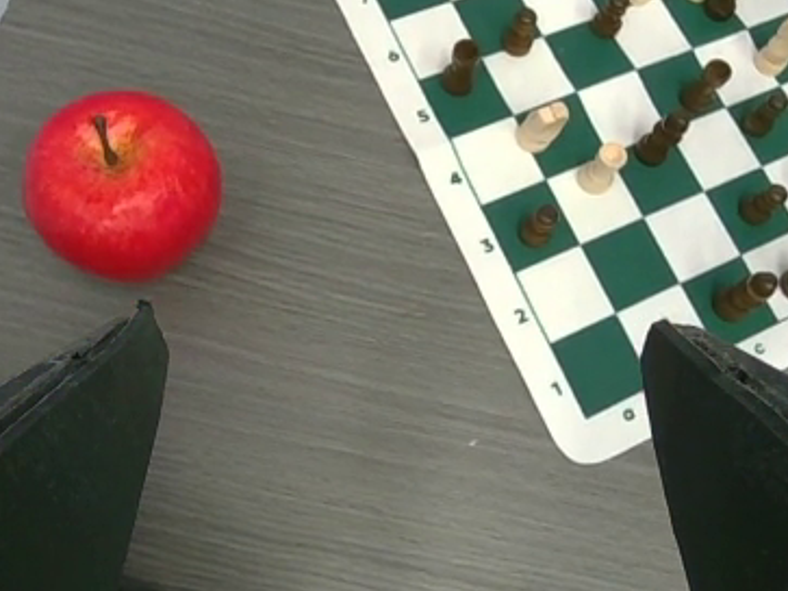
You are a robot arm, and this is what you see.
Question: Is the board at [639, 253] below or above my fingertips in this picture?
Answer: Above

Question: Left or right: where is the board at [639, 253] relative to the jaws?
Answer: Right

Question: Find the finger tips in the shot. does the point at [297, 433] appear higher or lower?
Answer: Lower

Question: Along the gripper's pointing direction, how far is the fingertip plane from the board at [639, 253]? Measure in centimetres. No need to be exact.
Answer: 18 centimetres

